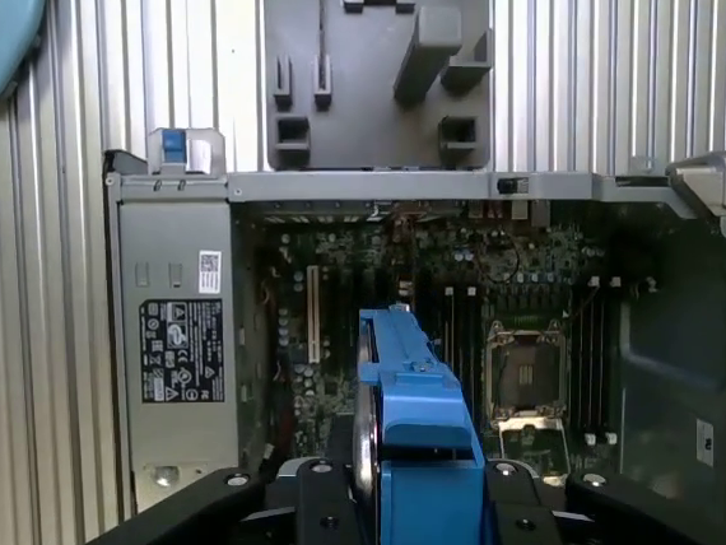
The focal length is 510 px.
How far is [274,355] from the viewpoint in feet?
1.46

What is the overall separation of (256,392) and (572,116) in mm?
385

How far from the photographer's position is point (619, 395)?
468 millimetres

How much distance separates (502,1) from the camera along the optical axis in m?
0.47

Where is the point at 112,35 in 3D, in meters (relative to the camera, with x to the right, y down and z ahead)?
(-0.225, -0.213, 0.453)

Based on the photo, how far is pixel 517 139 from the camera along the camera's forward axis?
0.48m

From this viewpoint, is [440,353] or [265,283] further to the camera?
[440,353]

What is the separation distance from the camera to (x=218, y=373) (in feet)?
1.00

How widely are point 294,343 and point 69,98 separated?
299 mm

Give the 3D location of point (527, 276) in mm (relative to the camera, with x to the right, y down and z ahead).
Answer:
(150, 4, 460)

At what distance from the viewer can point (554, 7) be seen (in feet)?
1.57

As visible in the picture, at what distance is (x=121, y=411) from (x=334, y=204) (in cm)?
18.2

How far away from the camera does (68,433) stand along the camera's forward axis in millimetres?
461

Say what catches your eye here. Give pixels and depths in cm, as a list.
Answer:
- disk (405, 409): 11.3 cm
- board (462, 306): 45.2 cm

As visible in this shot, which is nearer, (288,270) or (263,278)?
(263,278)

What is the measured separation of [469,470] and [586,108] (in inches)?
18.40

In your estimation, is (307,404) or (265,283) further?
(307,404)

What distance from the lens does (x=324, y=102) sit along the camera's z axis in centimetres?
45.6
